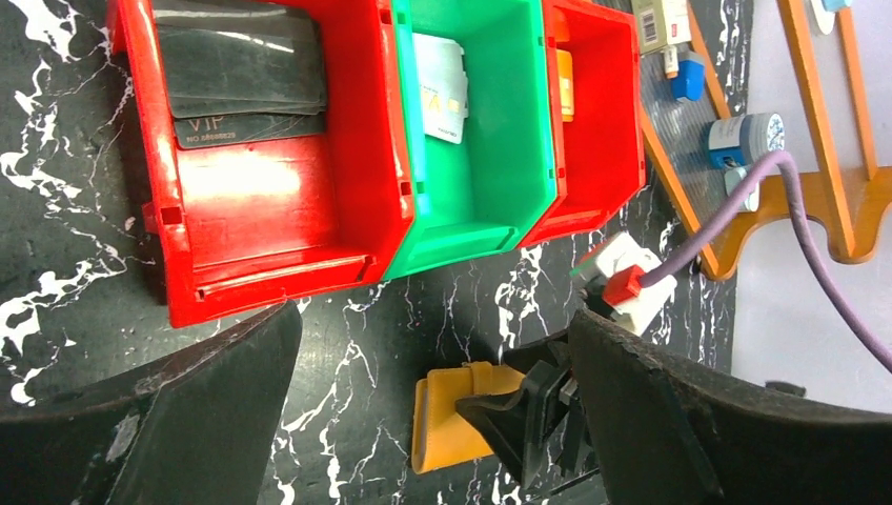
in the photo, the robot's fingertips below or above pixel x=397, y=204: Below
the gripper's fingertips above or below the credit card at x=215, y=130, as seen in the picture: Below
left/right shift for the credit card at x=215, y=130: Left: 12.1cm
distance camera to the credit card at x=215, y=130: 24.9cm
